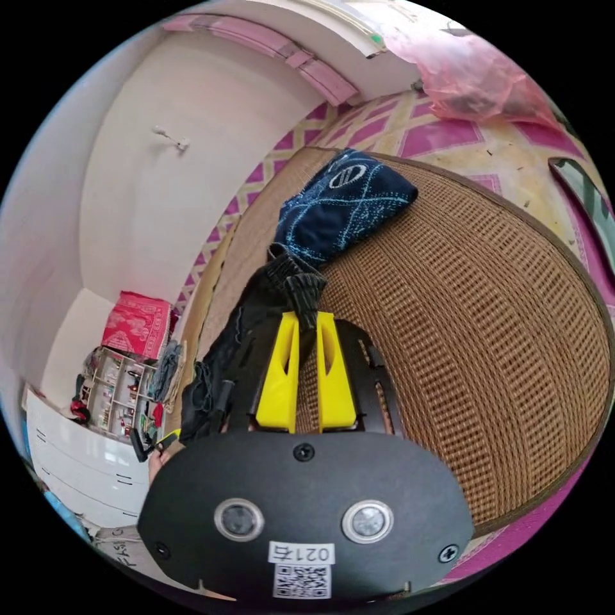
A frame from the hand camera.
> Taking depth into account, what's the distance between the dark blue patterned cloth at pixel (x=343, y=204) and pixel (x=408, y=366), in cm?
35.8
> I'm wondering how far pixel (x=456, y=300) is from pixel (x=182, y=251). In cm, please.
348.2
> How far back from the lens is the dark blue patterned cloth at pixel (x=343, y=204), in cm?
37.1
